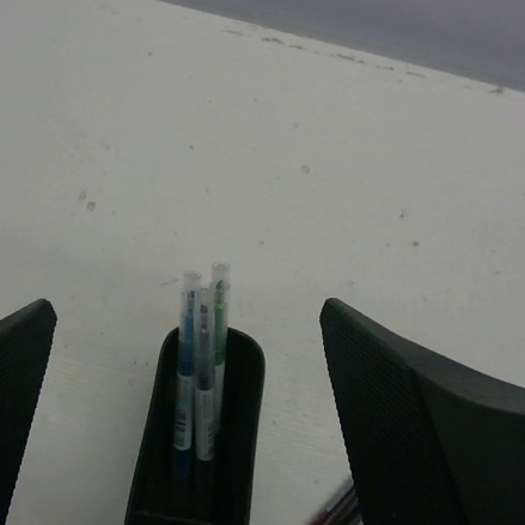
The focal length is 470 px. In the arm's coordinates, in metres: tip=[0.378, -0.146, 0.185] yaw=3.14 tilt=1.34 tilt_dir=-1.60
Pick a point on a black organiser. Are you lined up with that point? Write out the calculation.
Black organiser: pixel (162, 514)
Where the gripper would land if it went straight down: (168, 395)
Gap right in the picture ≈ -0.002 m
Gap up in the picture ≈ -0.051 m
Picture right, in the arm's axes = (cos(yaw), sin(yaw)) = (cos(3.14), sin(3.14)) = (-1.000, 0.002)
Picture up, in the arm's axes = (-sin(yaw), cos(yaw)) = (-0.002, -1.000)
Move = gap right · picture right + gap up · picture up = -0.002 · (-1.000, 0.002) + (-0.051) · (-0.002, -1.000) = (0.002, 0.051) m
Target = tip + move = (0.378, -0.146) + (0.002, 0.051) = (0.380, -0.095) m
Length of the move = √(0.002² + 0.051²) = 0.051 m
Lined up (within 0.02 m)? 0.051 ≥ 0.02, so no
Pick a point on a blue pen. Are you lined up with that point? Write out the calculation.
Blue pen: pixel (183, 407)
Where the gripper would land if it went straight down: (168, 395)
Gap right in the picture ≈ 0.007 m
Gap up in the picture ≈ -0.004 m
Picture right, in the arm's axes = (cos(yaw), sin(yaw)) = (cos(3.14), sin(3.14)) = (-1.000, 0.002)
Picture up, in the arm's axes = (-sin(yaw), cos(yaw)) = (-0.002, -1.000)
Move = gap right · picture right + gap up · picture up = 0.007 · (-1.000, 0.002) + (-0.004) · (-0.002, -1.000) = (-0.007, 0.004) m
Target = tip + move = (0.378, -0.146) + (-0.007, 0.004) = (0.371, -0.142) m
Length of the move = √((-0.007)² + 0.004²) = 0.008 m
Lined up (within 0.02 m)? 0.008 < 0.02, so yes
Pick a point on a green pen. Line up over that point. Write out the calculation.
Green pen: pixel (220, 272)
Where the gripper would land if it went straight down: (168, 395)
Gap right in the picture ≈ 0.038 m
Gap up in the picture ≈ 0.107 m
Picture right, in the arm's axes = (cos(yaw), sin(yaw)) = (cos(3.14), sin(3.14)) = (-1.000, 0.002)
Picture up, in the arm's axes = (-sin(yaw), cos(yaw)) = (-0.002, -1.000)
Move = gap right · picture right + gap up · picture up = 0.038 · (-1.000, 0.002) + 0.107 · (-0.002, -1.000) = (-0.038, -0.107) m
Target = tip + move = (0.378, -0.146) + (-0.038, -0.107) = (0.340, -0.253) m
Length of the move = √((-0.038)² + (-0.107)²) = 0.114 m
Lined up already (within 0.02 m)? 0.114 ≥ 0.02, so no
